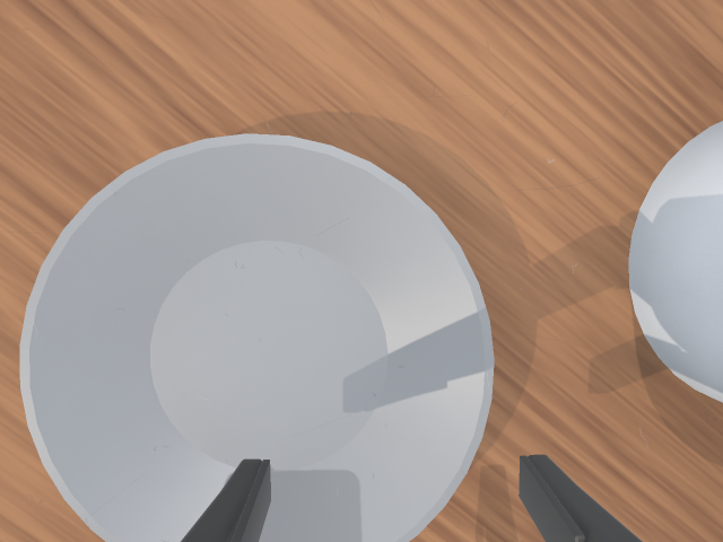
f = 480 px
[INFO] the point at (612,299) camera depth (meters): 0.180
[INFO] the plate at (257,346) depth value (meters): 0.171
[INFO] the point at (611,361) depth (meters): 0.181
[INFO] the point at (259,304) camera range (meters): 0.170
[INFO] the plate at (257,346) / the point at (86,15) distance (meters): 0.128
